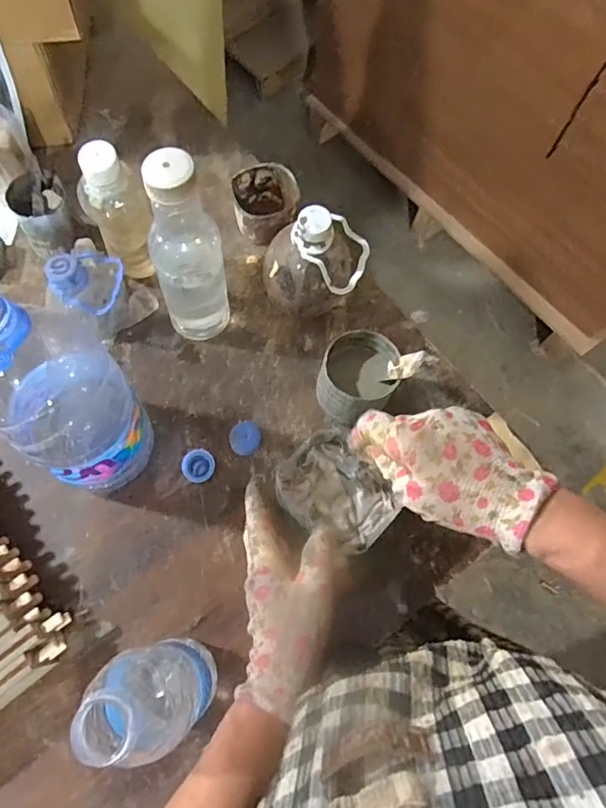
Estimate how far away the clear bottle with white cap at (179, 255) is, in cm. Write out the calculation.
Endpoints: (168, 147), (201, 341)
Physical span: about 18.1 cm
Span in pixels = sqrt((201 - 168)^2 + (341 - 147)^2) = 197 px
Focal length: about 510 px
Depth = focal length * physical span / span in pixels = 510 * 18.1 / 197 = 46.9 cm
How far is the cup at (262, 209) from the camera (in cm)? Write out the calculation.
Endpoints: (265, 162), (265, 246)
Physical span: about 9.8 cm
Span in pixels = 246 - 162 = 84 px
Depth = focal length * physical span / span in pixels = 510 * 9.8 / 84 = 59.5 cm
